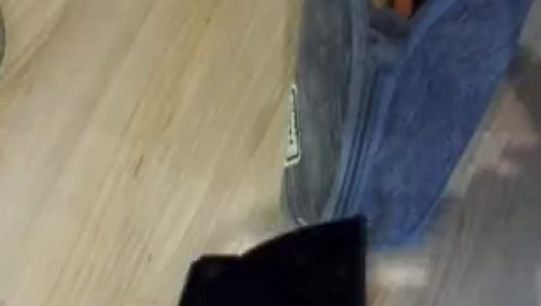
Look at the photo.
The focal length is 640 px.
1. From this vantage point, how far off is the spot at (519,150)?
0.320 metres
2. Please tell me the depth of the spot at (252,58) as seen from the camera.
0.360 metres
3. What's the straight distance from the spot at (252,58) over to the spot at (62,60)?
0.108 metres
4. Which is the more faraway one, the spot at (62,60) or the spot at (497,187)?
the spot at (62,60)
